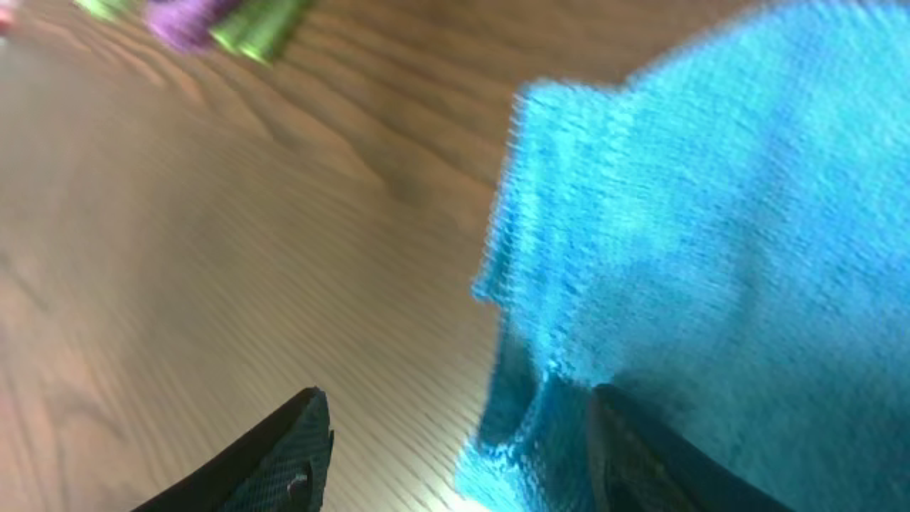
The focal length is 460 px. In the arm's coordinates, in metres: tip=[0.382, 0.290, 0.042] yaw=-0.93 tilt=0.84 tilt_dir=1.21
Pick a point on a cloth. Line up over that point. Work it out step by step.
Cloth: at (693, 279)
Going straight down, the gripper lands at: (531, 409)
Error right in the picture ≈ 0.045 m
Error up in the picture ≈ 0.034 m
Picture right, in the arm's axes = (cos(yaw), sin(yaw)) = (cos(-0.93), sin(-0.93)) = (0.598, -0.802)
Picture up, in the arm's axes = (-sin(yaw), cos(yaw)) = (0.802, 0.598)
Move = error right · picture right + error up · picture up = 0.045 · (0.598, -0.802) + 0.034 · (0.802, 0.598) = (0.054, -0.016) m
Goal = tip + move = (0.382, 0.290) + (0.054, -0.016) = (0.436, 0.274) m
Length of the move = √(0.054² + (-0.016)²) = 0.056 m
Lined up before the move (within 0.02 m)? 0.056 ≥ 0.02, so no
